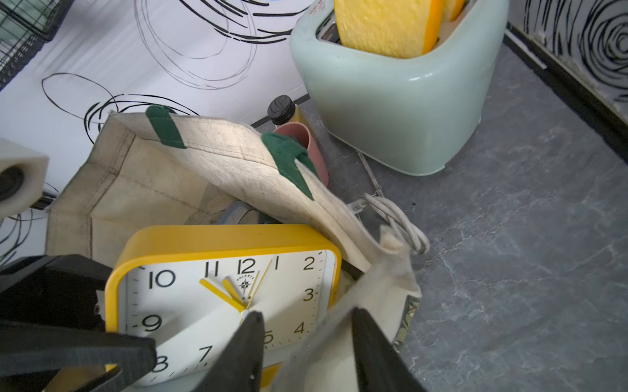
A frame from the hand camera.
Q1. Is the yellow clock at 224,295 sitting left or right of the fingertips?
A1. left

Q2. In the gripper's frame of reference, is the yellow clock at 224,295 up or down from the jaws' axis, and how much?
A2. down 2.5 centimetres

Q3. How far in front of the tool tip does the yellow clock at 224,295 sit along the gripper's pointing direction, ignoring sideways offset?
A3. 3.2 centimetres

